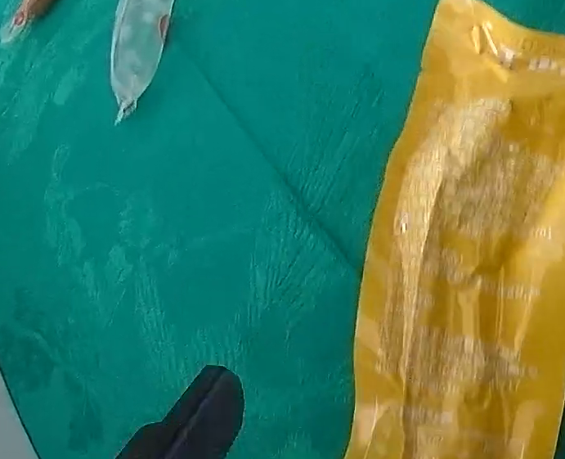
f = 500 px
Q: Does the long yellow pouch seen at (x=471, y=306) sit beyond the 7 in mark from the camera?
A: Nope
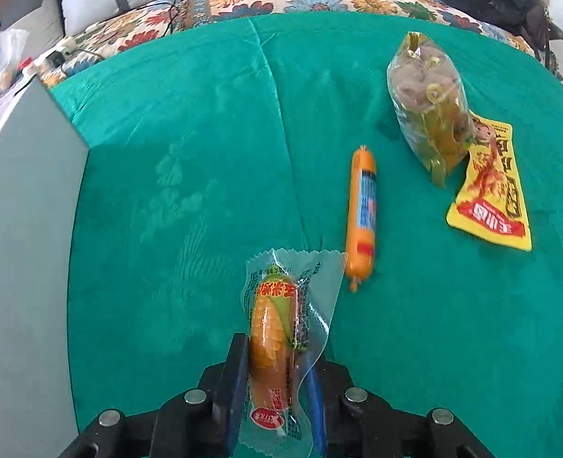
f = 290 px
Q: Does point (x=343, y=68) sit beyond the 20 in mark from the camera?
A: Nope
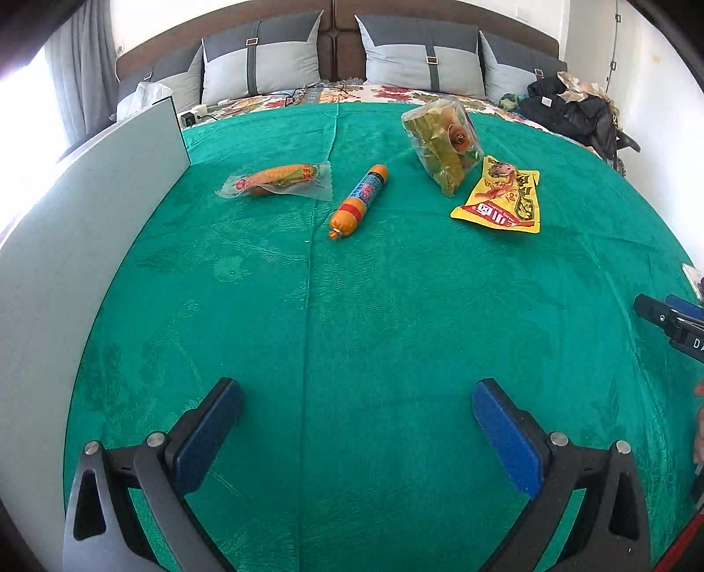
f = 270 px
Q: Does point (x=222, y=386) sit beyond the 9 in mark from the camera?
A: Nope
